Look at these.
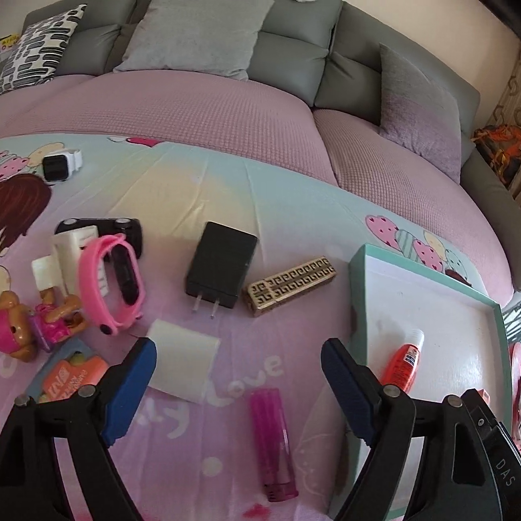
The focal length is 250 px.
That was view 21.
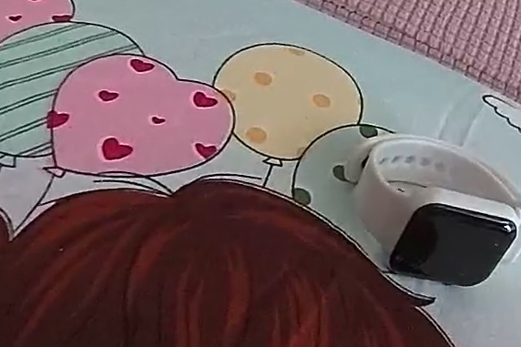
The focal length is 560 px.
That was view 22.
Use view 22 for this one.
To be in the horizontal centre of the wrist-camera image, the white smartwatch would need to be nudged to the left.
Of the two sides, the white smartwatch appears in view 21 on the left.
